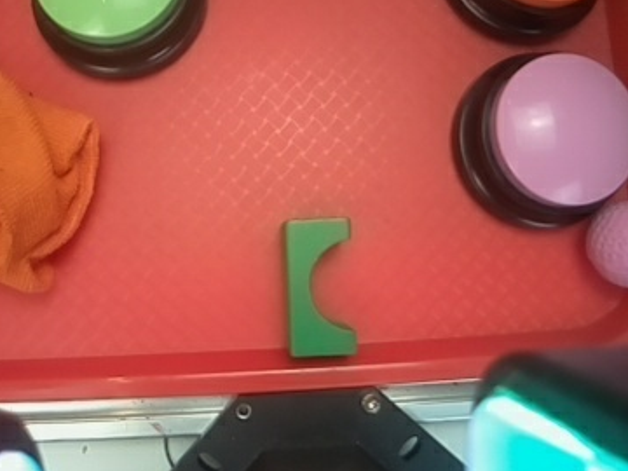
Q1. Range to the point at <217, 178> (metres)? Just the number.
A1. 0.284

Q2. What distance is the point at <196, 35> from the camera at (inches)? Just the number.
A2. 11.0

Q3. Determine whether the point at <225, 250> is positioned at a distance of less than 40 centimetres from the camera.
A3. yes

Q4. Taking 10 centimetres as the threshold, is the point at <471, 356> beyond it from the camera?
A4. yes

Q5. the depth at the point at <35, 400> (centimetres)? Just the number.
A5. 26.0

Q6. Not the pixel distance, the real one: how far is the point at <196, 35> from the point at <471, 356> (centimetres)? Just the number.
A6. 20.5

